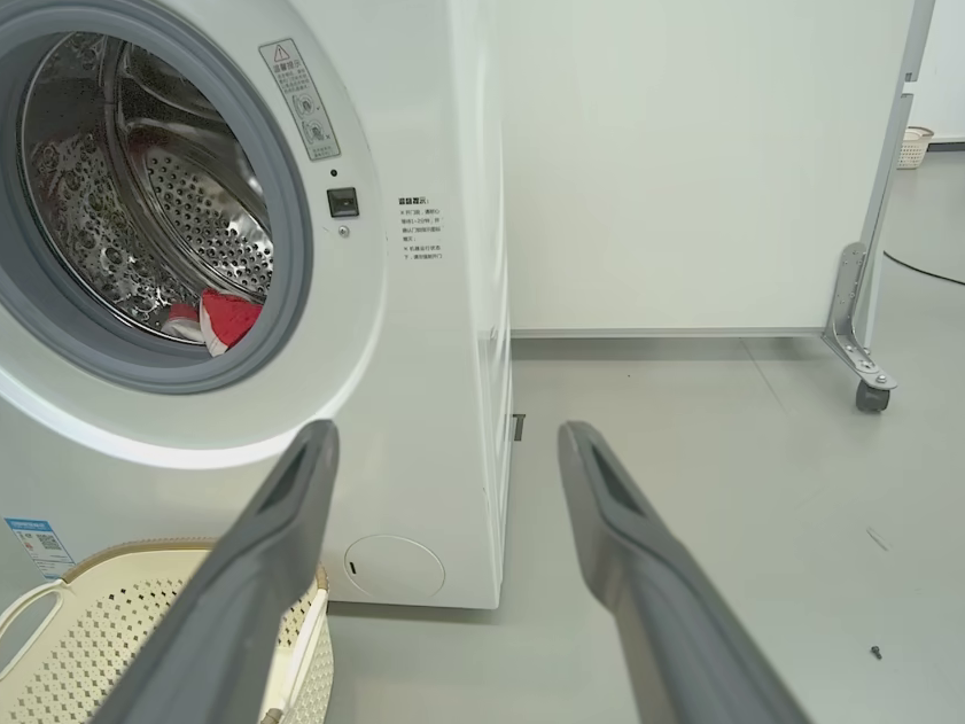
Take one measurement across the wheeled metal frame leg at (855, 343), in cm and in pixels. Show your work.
Physical size: about 23.4 cm
Endpoints: (840, 263), (868, 410)
Apparent size = sqrt((868 - 840)^2 + (410 - 263)^2) = 150 px
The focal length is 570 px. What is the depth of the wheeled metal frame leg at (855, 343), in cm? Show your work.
Depth = focal length * physical size / apparent size = 570 * 23.4 / 150 = 88.9 cm
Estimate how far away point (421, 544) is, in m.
0.545
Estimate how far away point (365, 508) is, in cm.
52.9
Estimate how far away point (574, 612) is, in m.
0.607
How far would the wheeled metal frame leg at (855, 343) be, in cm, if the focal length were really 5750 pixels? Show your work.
Depth = focal length * physical size / apparent size = 5750 * 23.4 / 150 = 897.0 cm
